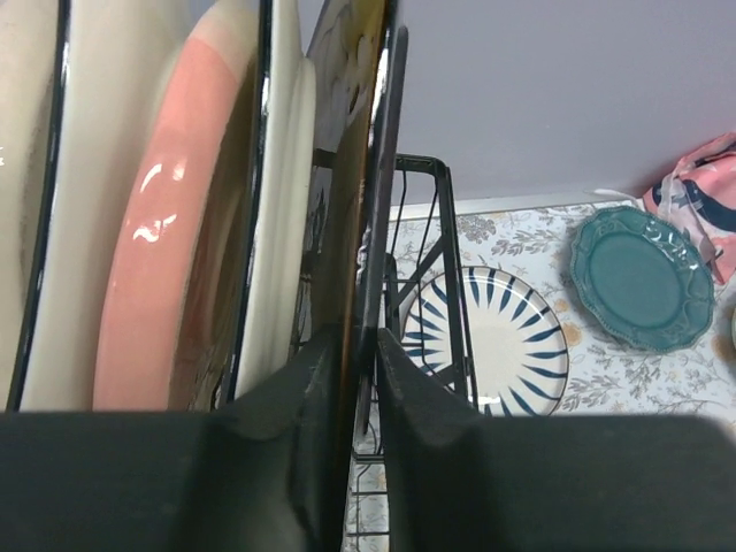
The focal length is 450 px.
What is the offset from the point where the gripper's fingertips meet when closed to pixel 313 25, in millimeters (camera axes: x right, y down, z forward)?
(-33, -210, 188)

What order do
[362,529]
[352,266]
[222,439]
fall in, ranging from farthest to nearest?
1. [362,529]
2. [352,266]
3. [222,439]

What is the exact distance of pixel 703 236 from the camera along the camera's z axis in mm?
608

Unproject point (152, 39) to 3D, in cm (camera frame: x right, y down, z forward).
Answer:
(-5.5, -6.4, 11.9)

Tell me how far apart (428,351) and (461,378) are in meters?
0.250

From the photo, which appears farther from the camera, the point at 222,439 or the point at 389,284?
the point at 389,284

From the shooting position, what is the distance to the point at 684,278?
0.603 m

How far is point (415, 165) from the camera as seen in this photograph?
32.8cm

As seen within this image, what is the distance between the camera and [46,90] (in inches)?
4.71

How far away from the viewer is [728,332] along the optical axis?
59.7 cm

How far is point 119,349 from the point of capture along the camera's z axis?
0.338ft

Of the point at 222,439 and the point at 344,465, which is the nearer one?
the point at 222,439

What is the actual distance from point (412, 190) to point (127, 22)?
475 mm

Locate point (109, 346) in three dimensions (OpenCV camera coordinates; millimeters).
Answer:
(-57, 15, 103)

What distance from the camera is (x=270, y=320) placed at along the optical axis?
11.0 cm

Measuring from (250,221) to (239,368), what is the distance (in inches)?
1.32

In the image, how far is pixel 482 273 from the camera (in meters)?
0.560

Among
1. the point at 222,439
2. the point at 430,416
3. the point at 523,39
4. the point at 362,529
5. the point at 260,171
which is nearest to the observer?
the point at 222,439

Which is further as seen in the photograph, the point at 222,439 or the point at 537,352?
the point at 537,352

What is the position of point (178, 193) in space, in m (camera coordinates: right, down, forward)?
(-0.042, -0.020, 0.106)

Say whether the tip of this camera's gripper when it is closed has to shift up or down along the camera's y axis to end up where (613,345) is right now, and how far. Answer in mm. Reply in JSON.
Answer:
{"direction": "down", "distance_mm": 65}

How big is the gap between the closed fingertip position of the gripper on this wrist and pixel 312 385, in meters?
0.060

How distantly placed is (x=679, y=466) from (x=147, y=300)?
103 millimetres

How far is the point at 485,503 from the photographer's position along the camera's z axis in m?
0.030

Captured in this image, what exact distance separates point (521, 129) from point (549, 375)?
0.933 ft

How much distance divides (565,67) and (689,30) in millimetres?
112

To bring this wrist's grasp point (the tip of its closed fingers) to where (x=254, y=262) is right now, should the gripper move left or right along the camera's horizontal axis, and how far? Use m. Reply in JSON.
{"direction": "left", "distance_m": 0.023}
